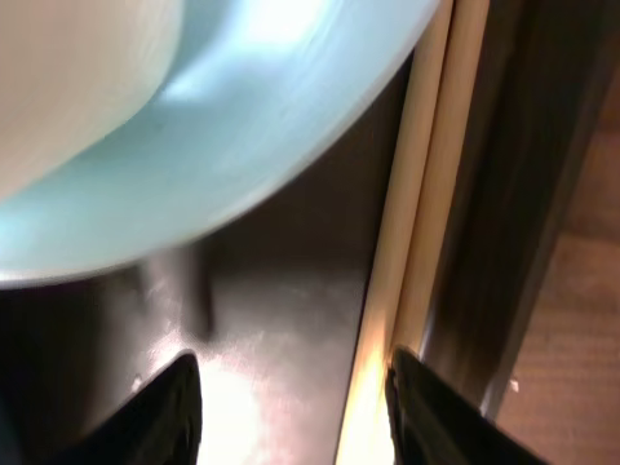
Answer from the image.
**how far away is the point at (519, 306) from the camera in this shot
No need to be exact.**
12cm

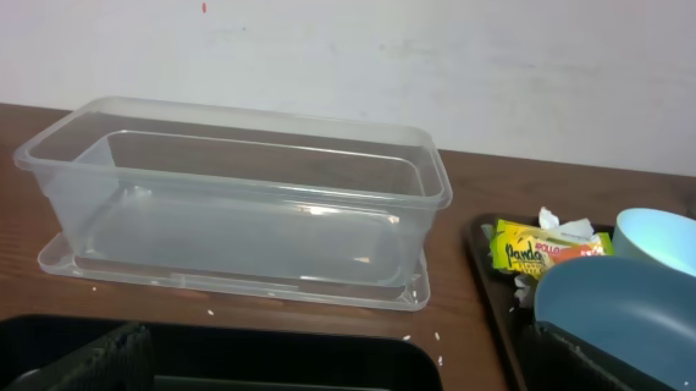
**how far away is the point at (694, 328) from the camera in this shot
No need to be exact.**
32cm

